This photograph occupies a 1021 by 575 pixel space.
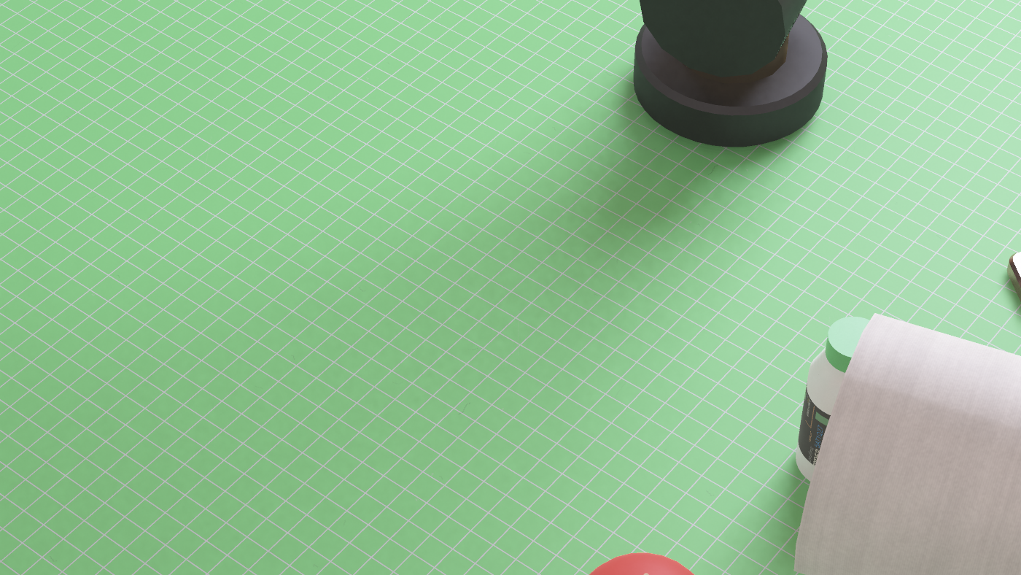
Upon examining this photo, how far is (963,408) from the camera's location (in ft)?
1.49

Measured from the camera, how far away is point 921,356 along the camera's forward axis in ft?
1.52

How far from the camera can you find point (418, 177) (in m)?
1.32

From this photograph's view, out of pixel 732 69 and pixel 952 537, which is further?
pixel 732 69

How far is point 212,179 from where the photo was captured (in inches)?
52.01

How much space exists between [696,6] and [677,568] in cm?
40.2

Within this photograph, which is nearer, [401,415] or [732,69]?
[401,415]

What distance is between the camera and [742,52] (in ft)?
4.22

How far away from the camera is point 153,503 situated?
3.738 feet

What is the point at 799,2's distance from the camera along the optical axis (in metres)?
1.28

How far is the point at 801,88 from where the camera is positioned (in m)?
1.33

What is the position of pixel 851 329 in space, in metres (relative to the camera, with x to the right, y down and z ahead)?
(0.181, 0.022, 1.090)

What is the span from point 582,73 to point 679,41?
0.355ft

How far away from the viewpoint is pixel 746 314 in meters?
1.24

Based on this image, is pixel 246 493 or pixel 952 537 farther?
pixel 246 493

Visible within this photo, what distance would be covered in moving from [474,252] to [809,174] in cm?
22.7

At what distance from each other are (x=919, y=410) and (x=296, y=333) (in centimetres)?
80.4

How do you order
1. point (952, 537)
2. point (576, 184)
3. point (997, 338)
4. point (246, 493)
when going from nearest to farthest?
point (952, 537)
point (246, 493)
point (997, 338)
point (576, 184)

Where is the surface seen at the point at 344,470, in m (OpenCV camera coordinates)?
(-0.094, 0.103, 1.156)

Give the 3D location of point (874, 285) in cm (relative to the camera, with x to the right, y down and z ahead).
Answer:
(22.3, -0.1, 125.5)

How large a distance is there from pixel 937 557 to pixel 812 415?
0.67 meters

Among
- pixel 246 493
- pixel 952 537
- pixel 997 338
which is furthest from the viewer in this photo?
pixel 997 338

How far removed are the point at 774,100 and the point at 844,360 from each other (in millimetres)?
289
